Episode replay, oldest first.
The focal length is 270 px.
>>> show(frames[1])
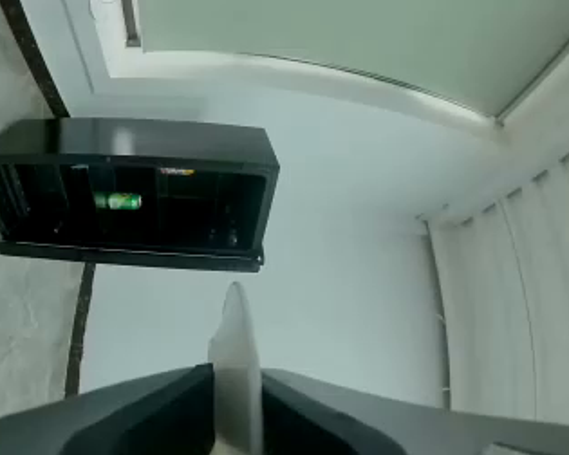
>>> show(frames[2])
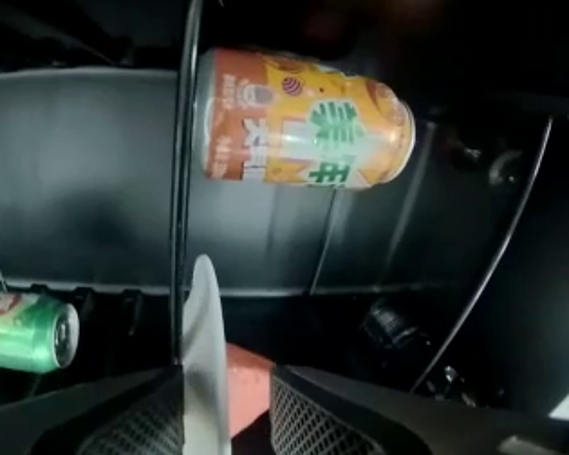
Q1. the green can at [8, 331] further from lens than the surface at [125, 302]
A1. no

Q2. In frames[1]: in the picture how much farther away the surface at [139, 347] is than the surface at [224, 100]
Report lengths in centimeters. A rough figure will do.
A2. 32

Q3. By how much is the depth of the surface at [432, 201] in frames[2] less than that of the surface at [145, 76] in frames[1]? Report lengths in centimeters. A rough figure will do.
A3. 57

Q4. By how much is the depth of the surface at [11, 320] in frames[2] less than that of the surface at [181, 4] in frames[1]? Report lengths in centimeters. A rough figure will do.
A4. 72

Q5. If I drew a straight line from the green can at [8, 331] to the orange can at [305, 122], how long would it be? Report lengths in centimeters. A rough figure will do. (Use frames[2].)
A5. 24

